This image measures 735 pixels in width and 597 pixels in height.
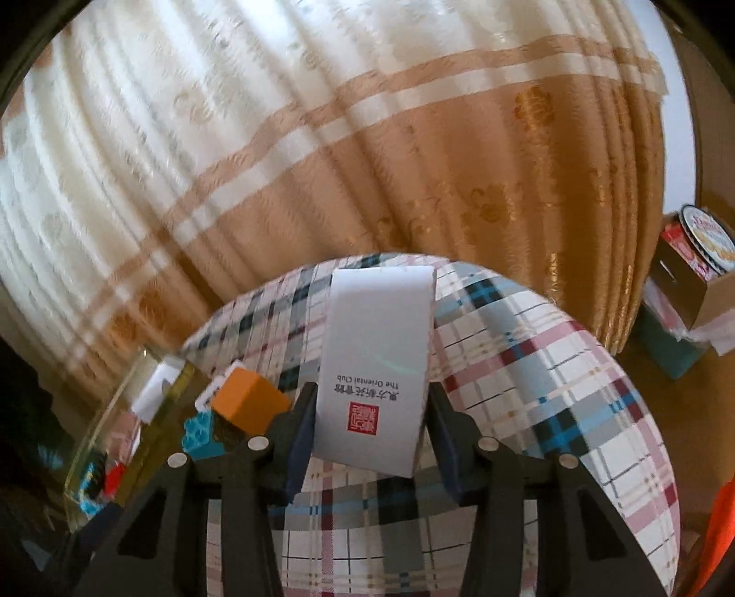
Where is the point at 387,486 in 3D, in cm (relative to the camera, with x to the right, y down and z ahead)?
(0.8, 8.6, 12.5)

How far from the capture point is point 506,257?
461 mm

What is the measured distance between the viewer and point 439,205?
37.9 centimetres

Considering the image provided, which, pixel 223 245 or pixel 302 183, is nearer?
pixel 302 183

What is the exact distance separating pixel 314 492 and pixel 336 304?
113 mm

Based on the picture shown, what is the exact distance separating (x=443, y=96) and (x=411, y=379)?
0.40 meters

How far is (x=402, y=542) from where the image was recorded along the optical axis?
0.323ft

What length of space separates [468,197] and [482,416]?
0.39m

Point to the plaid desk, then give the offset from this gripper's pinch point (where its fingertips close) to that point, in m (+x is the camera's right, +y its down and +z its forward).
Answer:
(574, 391), offset (0.097, -0.001, -0.023)

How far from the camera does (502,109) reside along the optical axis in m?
0.29

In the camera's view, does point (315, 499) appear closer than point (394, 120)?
Yes

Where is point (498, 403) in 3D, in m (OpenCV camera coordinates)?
(0.064, 0.043, 0.126)

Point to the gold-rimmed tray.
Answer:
[99,427]

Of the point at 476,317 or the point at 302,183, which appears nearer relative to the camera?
the point at 476,317

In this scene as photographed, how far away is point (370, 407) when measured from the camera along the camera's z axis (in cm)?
9.6

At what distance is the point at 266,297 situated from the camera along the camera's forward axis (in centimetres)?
32.9

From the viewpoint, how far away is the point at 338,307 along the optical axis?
10.5 cm

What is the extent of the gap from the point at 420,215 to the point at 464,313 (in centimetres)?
22.8

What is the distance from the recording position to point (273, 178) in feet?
1.03
